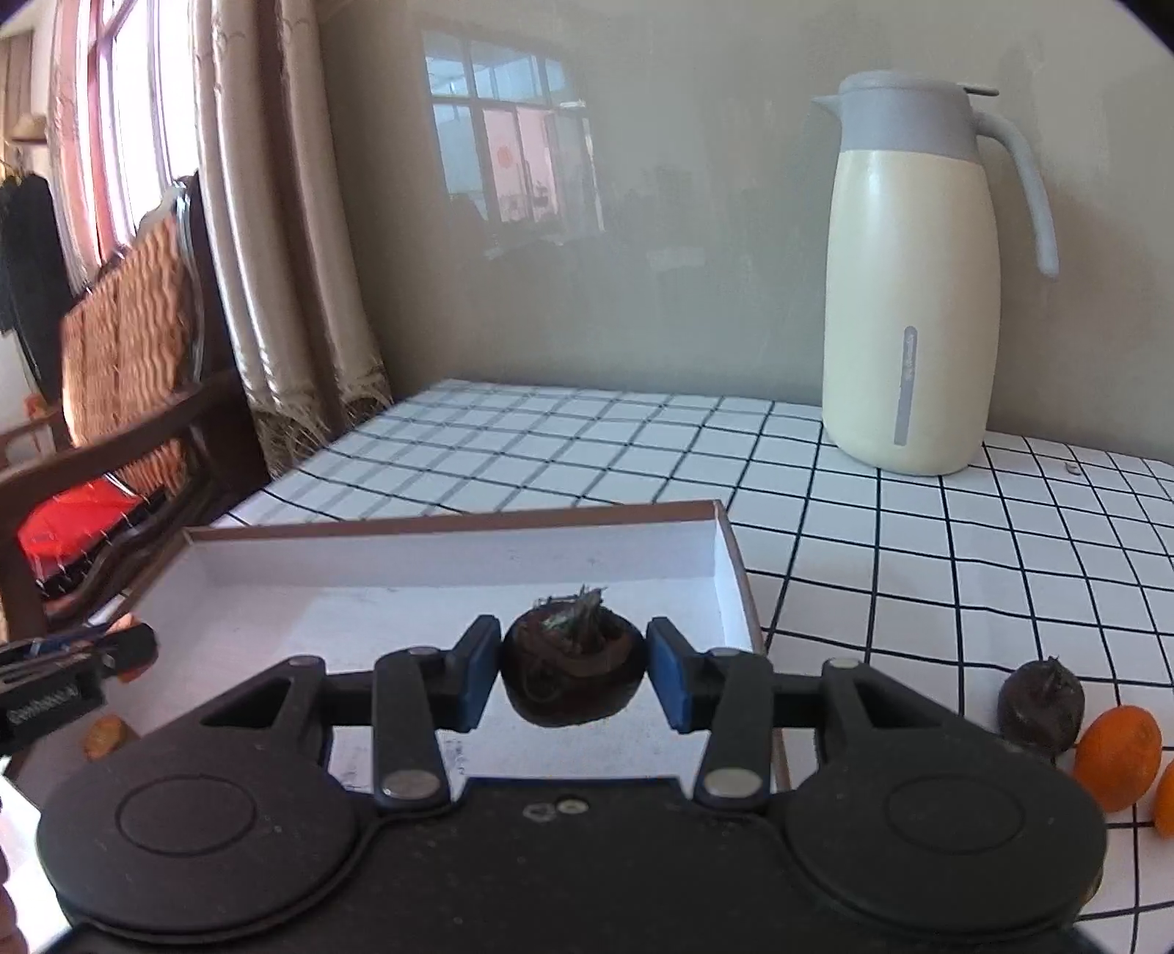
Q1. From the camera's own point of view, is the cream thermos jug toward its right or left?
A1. right

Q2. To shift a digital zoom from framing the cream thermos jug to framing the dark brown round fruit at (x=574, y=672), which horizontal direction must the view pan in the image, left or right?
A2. left

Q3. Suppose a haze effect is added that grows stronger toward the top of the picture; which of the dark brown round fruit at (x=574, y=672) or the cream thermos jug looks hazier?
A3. the cream thermos jug

